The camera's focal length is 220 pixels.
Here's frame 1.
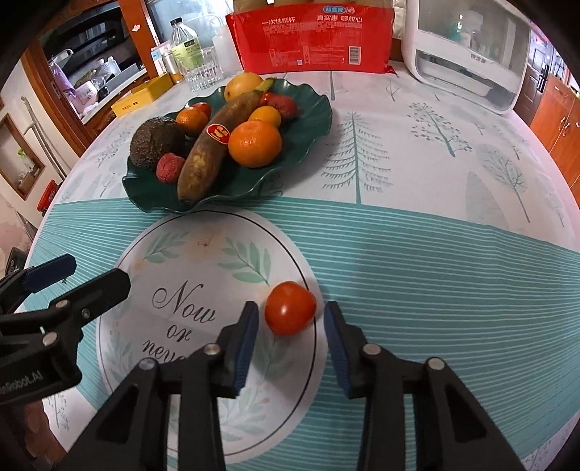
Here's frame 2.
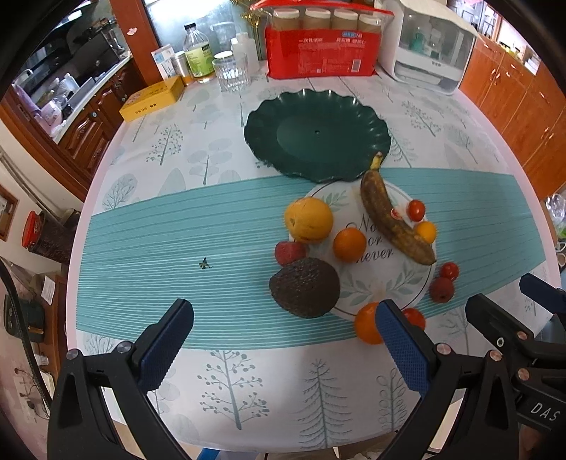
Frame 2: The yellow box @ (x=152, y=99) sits 406 millimeters from the camera.
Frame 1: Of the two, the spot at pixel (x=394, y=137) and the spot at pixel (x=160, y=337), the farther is the spot at pixel (x=394, y=137).
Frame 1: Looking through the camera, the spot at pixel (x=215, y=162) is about 161 millimeters away.
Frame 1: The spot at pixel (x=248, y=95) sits 179 millimeters from the camera.
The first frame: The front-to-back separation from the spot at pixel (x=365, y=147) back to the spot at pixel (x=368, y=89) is 65 millimeters.
